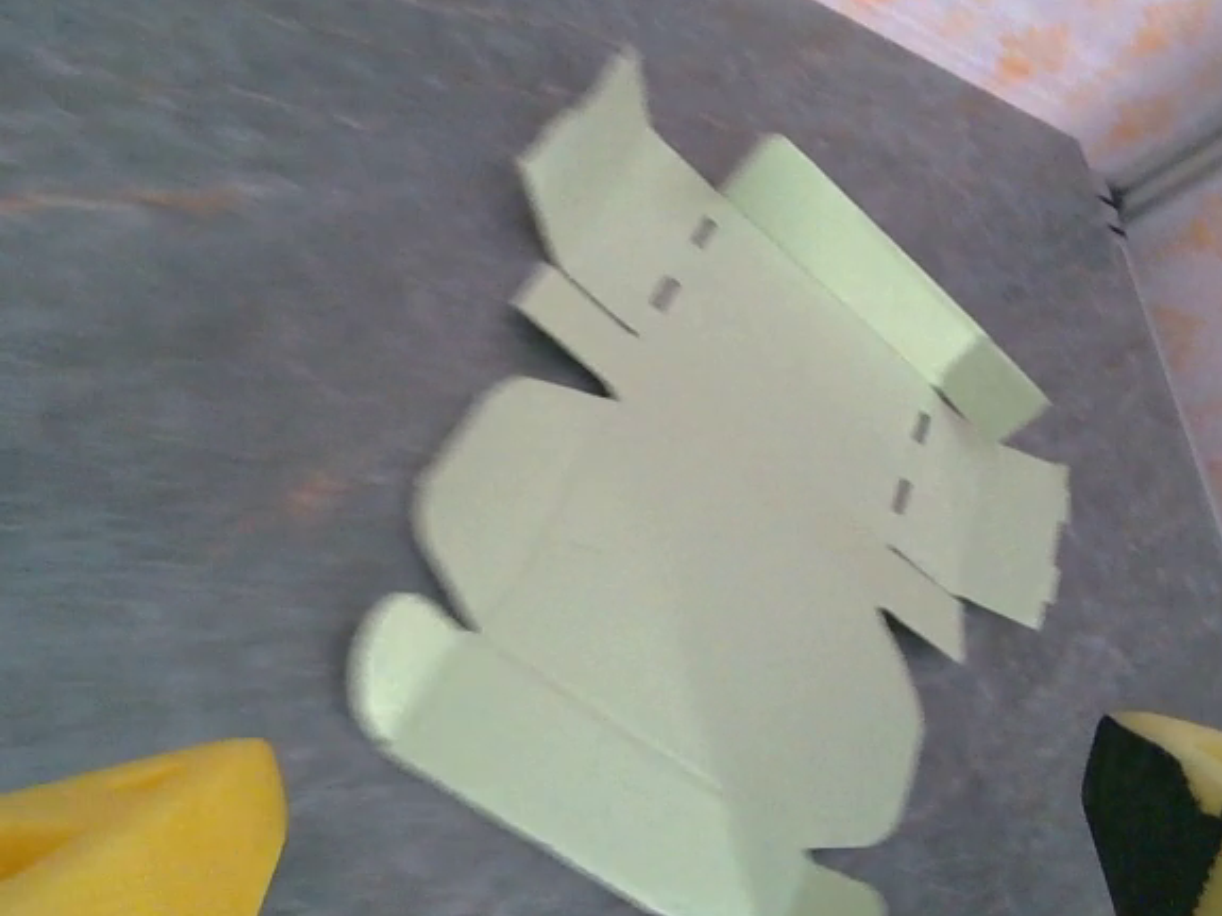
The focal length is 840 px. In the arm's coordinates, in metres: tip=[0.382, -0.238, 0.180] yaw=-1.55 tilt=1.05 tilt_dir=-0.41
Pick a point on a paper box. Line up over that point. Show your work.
Paper box: at (723, 577)
Spot straight below the gripper: (321, 816)
Error right in the picture ≈ 0.131 m
Error up in the picture ≈ 0.086 m
Picture right, in the arm's axes = (cos(yaw), sin(yaw)) = (cos(-1.55), sin(-1.55)) = (0.021, -1.000)
Picture up, in the arm's axes = (-sin(yaw), cos(yaw)) = (1.000, 0.021)
Move = error right × picture right + error up × picture up = 0.131 × (0.021, -1.000) + 0.086 × (1.000, 0.021) = (0.089, -0.129) m
Target = tip + move = (0.382, -0.238) + (0.089, -0.129) = (0.471, -0.367) m
Distance to move = √(0.089² + (-0.129)²) = 0.157 m
Lined up to begin with (within 0.02 m)? 0.157 ≥ 0.02, so no
